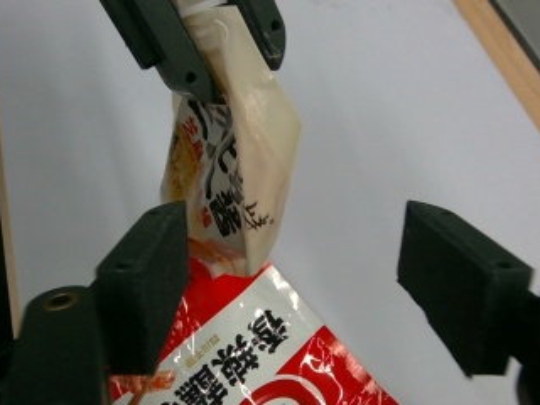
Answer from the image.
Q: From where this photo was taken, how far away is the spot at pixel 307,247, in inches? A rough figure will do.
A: 11 in.
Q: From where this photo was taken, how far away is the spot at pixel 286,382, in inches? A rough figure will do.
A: 10 in.
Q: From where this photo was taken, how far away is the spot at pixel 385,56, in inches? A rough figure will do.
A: 15 in.
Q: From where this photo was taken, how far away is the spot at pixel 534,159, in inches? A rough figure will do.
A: 15 in.
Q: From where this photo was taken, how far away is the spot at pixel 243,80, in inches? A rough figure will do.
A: 4 in.
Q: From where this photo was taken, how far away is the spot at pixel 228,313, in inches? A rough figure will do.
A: 10 in.
